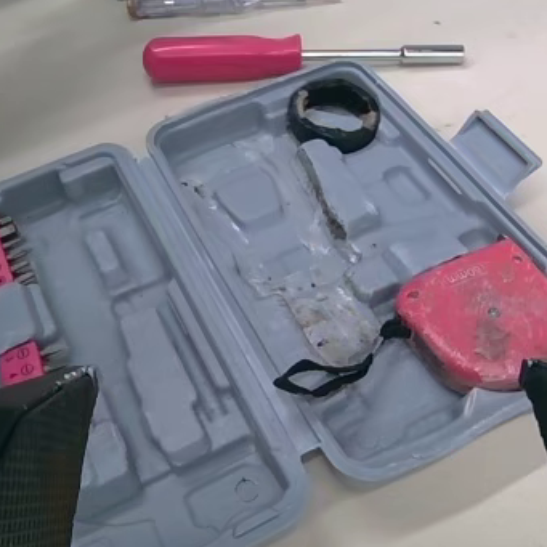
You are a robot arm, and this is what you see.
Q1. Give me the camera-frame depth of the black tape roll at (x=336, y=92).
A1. 322 mm

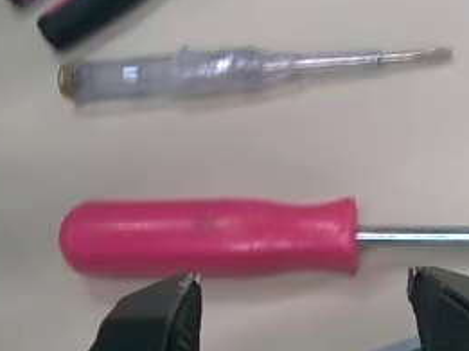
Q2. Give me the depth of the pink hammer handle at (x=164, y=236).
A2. 205 mm

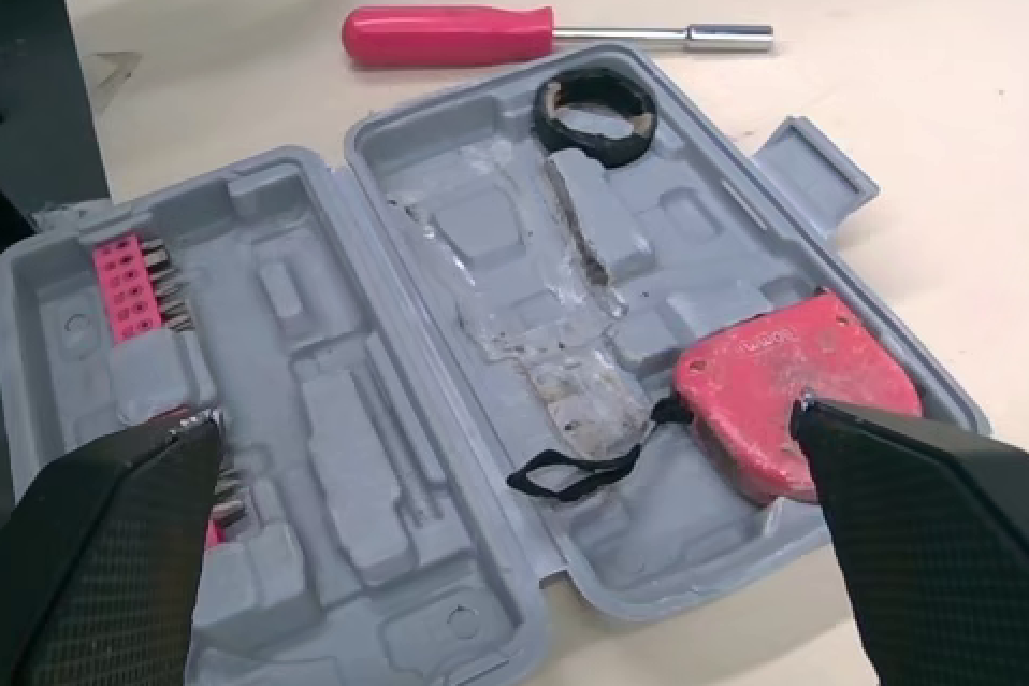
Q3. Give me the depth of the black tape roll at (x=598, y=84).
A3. 322 mm

